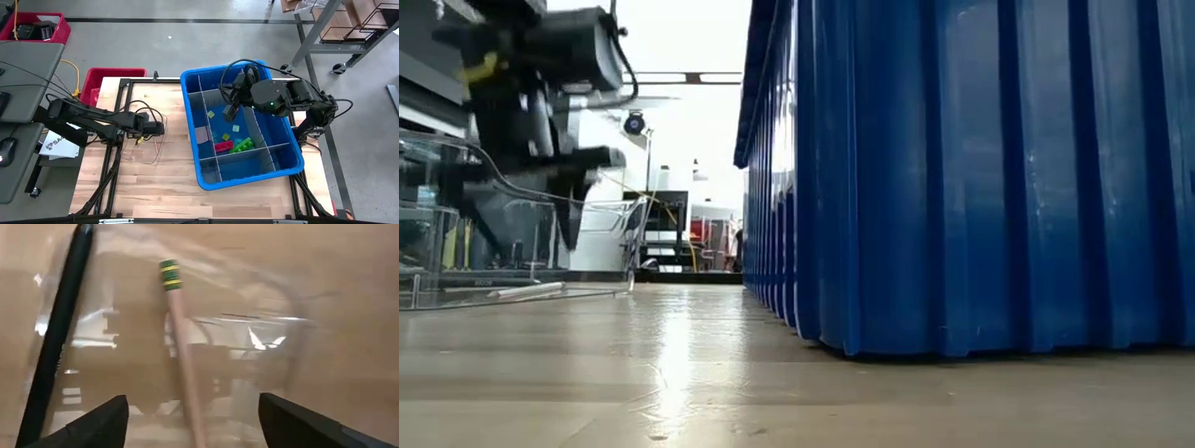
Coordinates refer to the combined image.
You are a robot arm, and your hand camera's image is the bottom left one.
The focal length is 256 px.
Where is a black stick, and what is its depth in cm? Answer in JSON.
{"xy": [57, 343], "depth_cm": 13.4}
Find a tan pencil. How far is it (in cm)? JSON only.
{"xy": [191, 391], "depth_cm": 15.0}
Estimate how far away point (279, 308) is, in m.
0.15
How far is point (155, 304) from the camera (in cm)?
14.2
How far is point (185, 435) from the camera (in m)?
0.15
